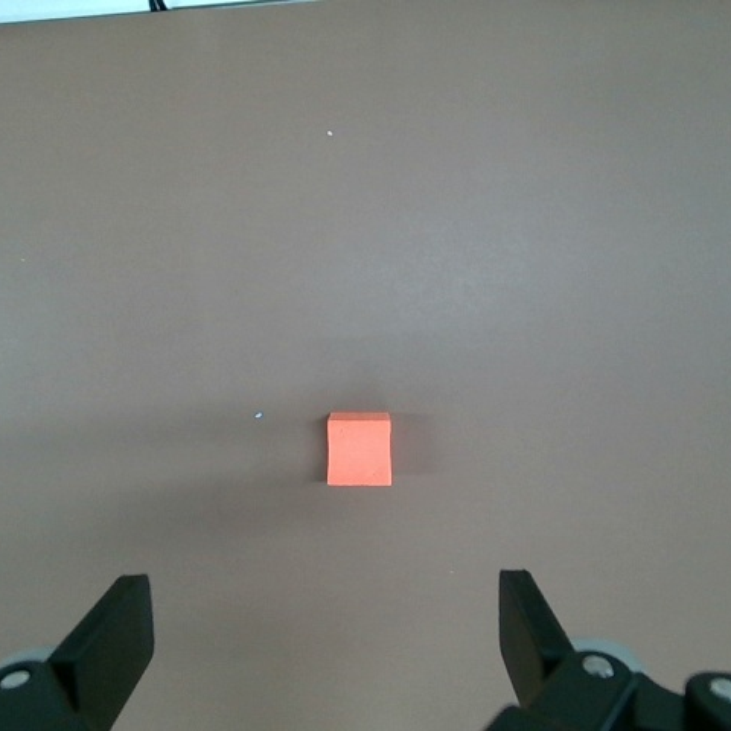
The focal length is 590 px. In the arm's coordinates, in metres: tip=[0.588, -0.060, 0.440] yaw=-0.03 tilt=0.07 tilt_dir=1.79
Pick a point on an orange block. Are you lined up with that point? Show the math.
Orange block: at (358, 434)
Going straight down, the gripper lands at: (358, 406)
Offset right in the image ≈ 0.001 m
Offset up in the image ≈ -0.021 m
Image right, in the arm's axes = (cos(yaw), sin(yaw)) = (cos(-0.03), sin(-0.03)) = (1.000, -0.030)
Image up, in the arm's axes = (-sin(yaw), cos(yaw)) = (0.030, 1.000)
Move = offset right × image right + offset up × image up = 0.001 × (1.000, -0.030) + (-0.021) × (0.030, 1.000) = (0.000, -0.021) m
Target = tip + move = (0.588, -0.060) + (0.000, -0.021) = (0.588, -0.081) m
Length of the move = √(0.000² + (-0.021)²) = 0.021 m
Lined up (within 0.02 m)? 0.021 ≥ 0.02, so no
